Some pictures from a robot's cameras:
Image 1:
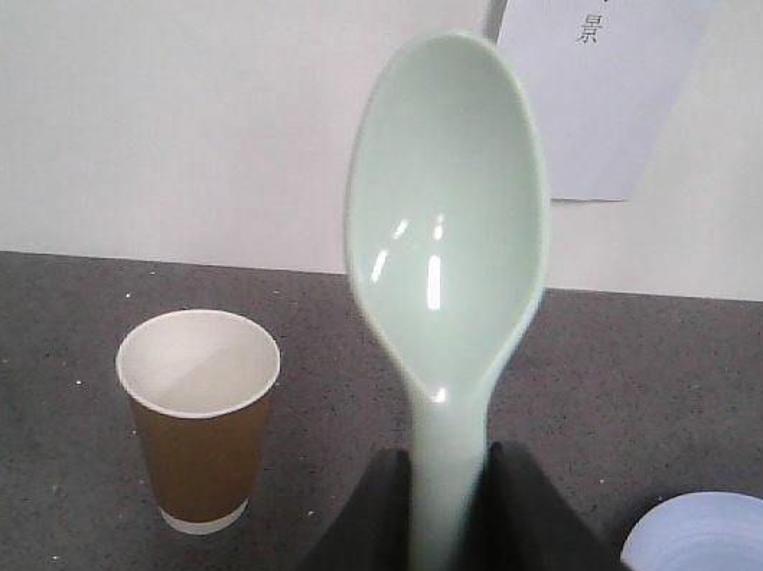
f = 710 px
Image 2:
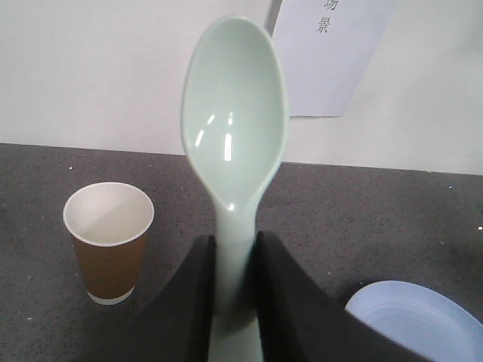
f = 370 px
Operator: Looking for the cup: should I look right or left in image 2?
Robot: left
